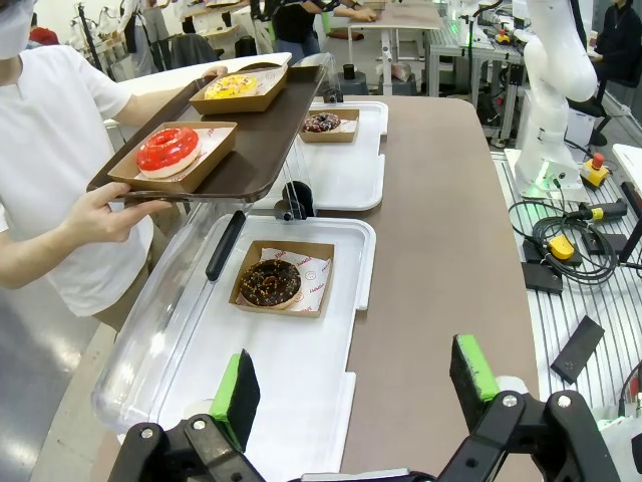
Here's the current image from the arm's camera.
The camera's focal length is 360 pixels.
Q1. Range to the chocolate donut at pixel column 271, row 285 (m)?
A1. 0.545 m.

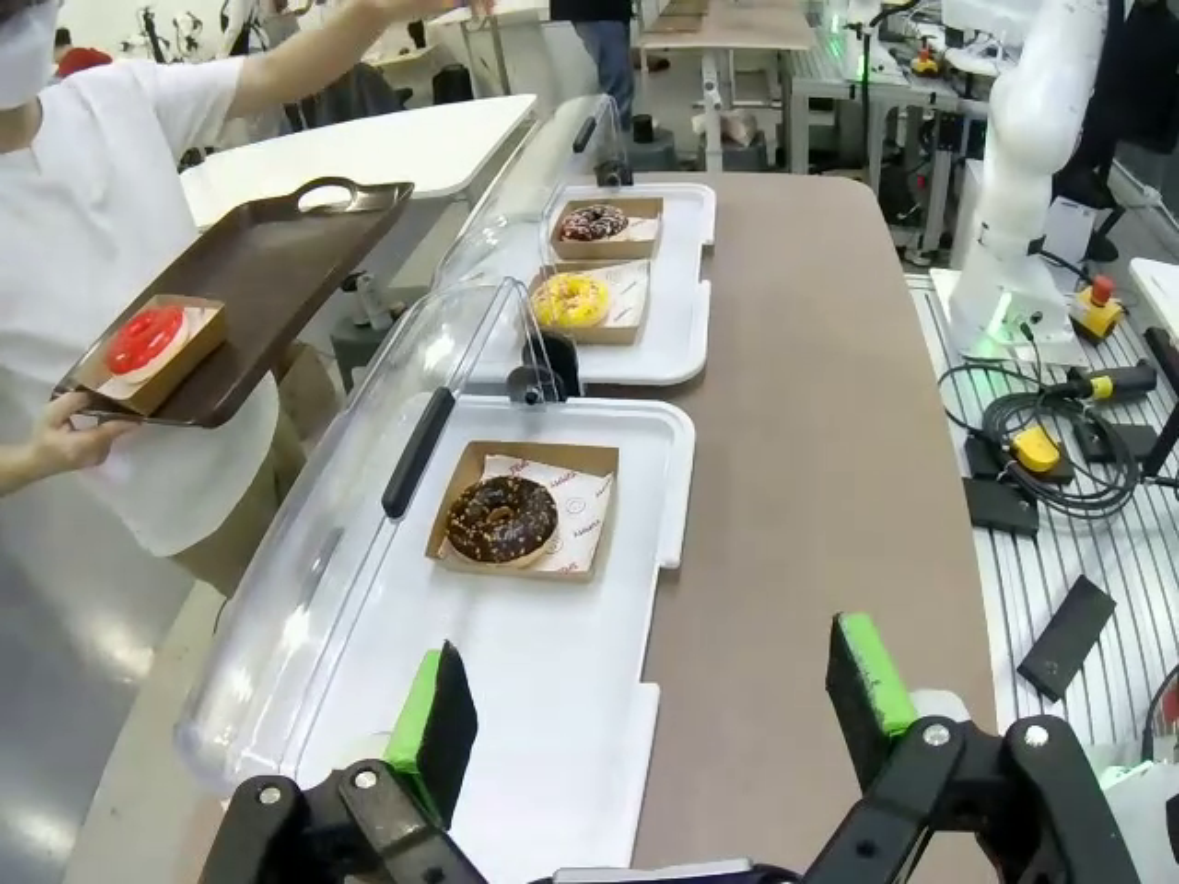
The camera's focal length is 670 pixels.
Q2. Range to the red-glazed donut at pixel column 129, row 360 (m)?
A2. 0.483 m.

